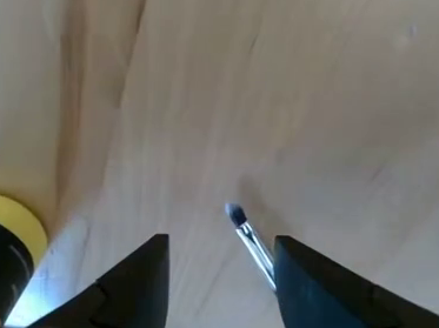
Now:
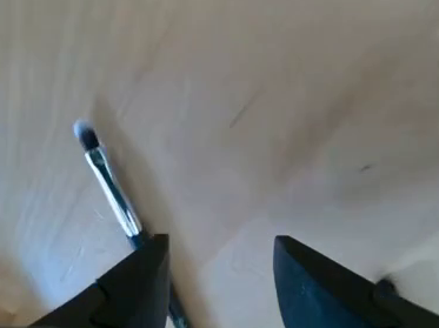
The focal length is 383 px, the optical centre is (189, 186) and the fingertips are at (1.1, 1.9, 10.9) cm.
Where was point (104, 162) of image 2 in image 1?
[250, 233]
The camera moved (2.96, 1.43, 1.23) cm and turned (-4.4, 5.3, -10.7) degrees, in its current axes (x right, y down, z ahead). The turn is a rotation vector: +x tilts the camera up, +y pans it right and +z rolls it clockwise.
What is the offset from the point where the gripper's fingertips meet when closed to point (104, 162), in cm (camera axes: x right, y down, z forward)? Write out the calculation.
In image 1: (250, 233)
Lens distortion: small
With the camera's turn undone = (250, 233) rotated by (4.4, -5.3, 10.7) degrees = (207, 210)
Shift in x = 207 - 104 = 103 px
Pixels from centre = 207 - 189 = 18 px
Depth = (focal length * move right - pixels from centre * move ahead) / shift = (383 * 2.96 - 18 * 1.23) / 103 = (1133.68 - 22.14) / 103 = 1111.54 / 103 = 10.8 cm
Right of the camera = (x - centre x) * depth / focal length = (104 - 189) * 10.8 / 383 = -2.4 cm
Down from the camera = (y - centre y) * depth / focal length = (162 - 186) * 10.8 / 383 = -0.7 cm
From the fingertips = (right, down, depth) - fingertips = (-2.4, -0.7, 10.8) - (1.1, 1.9, 10.9) = (-3.5, -2.6, -0.1) cm
Would the fingertips close on that exact spot? no
